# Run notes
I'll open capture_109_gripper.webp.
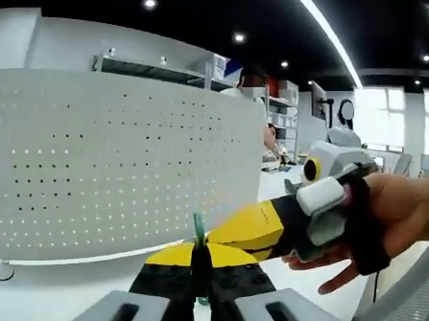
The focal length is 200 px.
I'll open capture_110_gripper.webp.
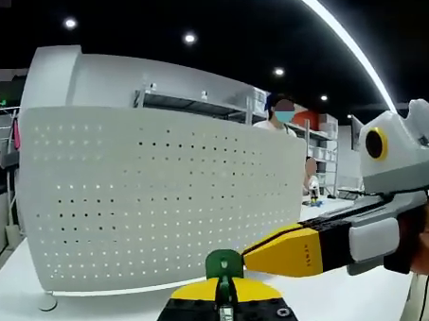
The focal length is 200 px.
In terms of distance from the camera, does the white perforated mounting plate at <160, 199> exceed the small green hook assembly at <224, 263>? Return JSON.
{"value": true}
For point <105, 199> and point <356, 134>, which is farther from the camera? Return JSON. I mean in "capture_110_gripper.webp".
{"value": "point <356, 134>"}
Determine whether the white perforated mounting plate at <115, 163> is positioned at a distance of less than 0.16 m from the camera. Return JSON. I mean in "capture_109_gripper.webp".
{"value": false}
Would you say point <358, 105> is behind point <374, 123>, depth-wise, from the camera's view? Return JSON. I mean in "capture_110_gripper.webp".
{"value": true}
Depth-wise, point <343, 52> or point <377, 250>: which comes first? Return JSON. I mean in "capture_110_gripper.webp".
{"value": "point <377, 250>"}
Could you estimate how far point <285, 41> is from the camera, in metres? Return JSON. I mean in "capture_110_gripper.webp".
{"value_m": 2.57}
